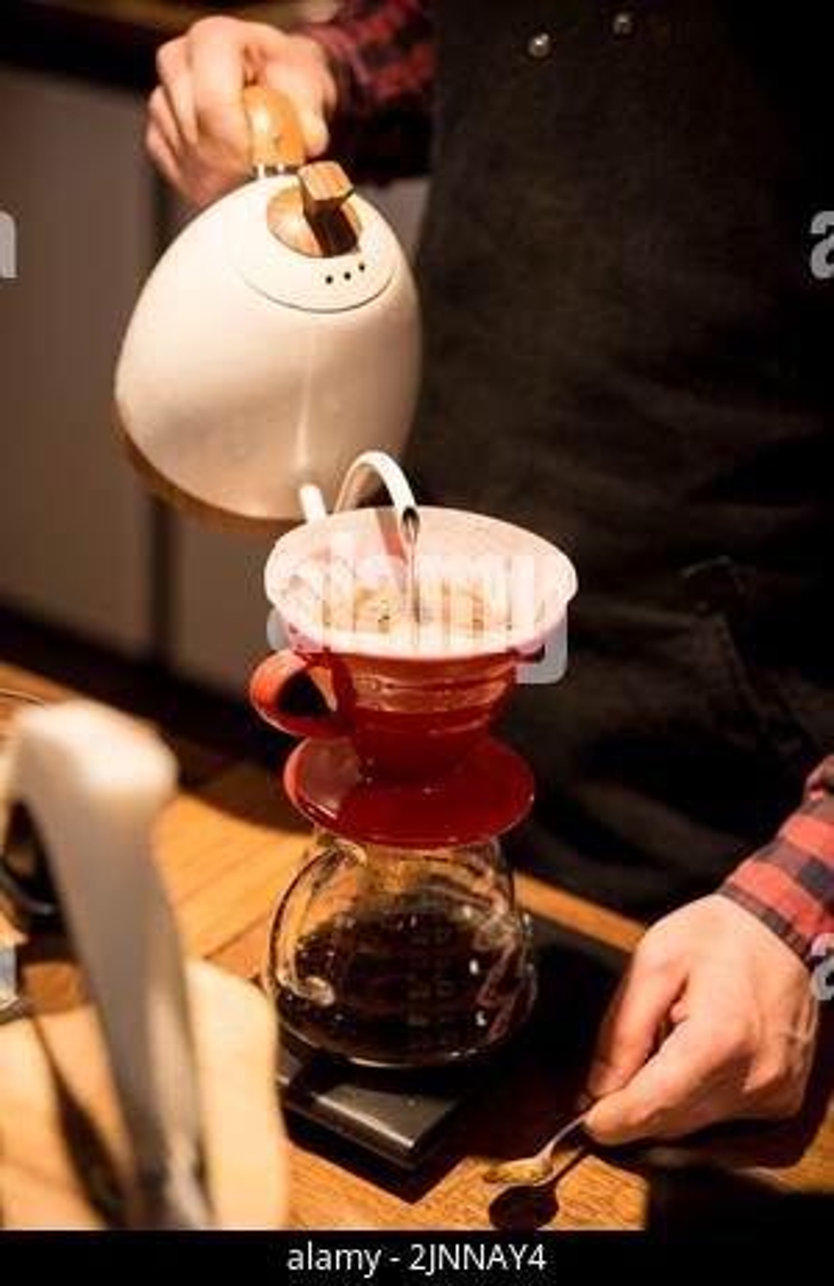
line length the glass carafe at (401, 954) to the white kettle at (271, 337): 27.3 centimetres
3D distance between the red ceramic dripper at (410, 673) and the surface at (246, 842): 31.7 centimetres
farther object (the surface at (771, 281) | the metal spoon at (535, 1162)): The surface at (771, 281)
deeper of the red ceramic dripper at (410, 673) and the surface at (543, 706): The surface at (543, 706)
